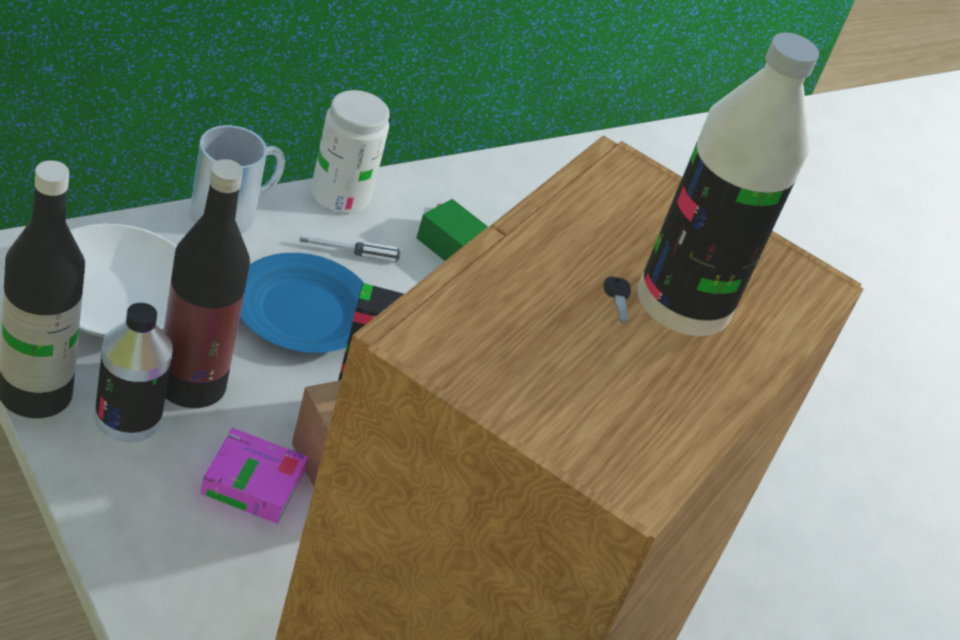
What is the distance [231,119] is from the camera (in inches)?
95.98

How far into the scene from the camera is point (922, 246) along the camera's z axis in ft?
7.52

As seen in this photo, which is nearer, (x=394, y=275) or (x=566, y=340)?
(x=566, y=340)

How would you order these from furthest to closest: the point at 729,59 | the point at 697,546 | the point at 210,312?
the point at 729,59 → the point at 210,312 → the point at 697,546

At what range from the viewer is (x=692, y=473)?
1.04 m

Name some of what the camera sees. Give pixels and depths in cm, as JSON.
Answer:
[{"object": "screwdriver", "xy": [360, 249], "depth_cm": 199.1}, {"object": "jar", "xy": [350, 151], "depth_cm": 198.0}]

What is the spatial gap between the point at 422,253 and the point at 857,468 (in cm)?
58.3

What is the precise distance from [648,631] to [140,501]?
2.018 feet

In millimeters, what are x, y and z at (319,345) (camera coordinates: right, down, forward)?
(-181, 29, 1859)

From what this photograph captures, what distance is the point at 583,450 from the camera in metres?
1.04

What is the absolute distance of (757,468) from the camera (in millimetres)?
1287

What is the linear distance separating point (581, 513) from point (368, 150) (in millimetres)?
1037

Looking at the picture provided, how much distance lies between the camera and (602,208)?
122.0 centimetres

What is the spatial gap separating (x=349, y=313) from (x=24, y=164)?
0.65 m

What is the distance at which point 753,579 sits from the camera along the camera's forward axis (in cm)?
177.7

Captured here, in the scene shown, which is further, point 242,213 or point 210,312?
point 242,213

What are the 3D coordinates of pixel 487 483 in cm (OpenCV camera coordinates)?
(0.5, 10.4, 105.4)

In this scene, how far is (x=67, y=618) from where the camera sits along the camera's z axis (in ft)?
7.94
